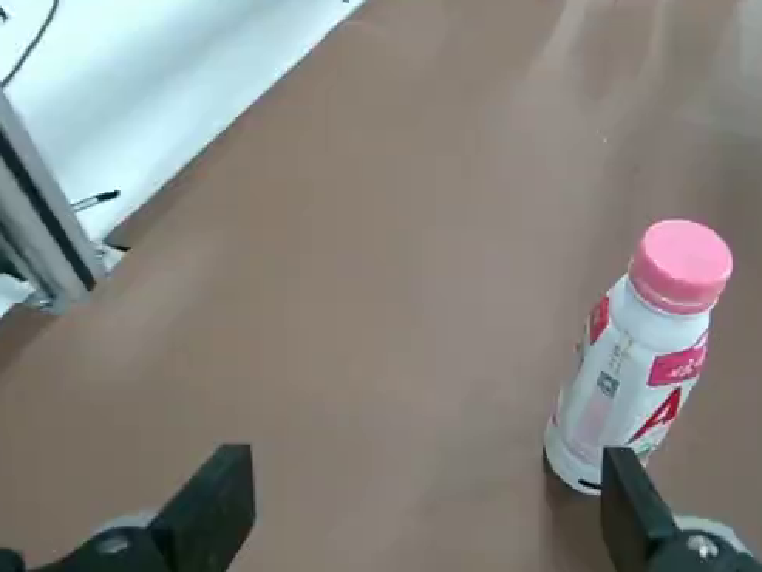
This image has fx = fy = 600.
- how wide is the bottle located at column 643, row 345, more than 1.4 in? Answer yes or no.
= yes
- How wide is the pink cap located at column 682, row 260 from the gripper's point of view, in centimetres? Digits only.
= 3.9
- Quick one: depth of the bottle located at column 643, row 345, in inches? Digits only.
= 10.7
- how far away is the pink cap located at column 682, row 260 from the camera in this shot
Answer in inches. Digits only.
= 9.9
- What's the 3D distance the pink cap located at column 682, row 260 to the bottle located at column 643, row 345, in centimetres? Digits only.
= 4.5
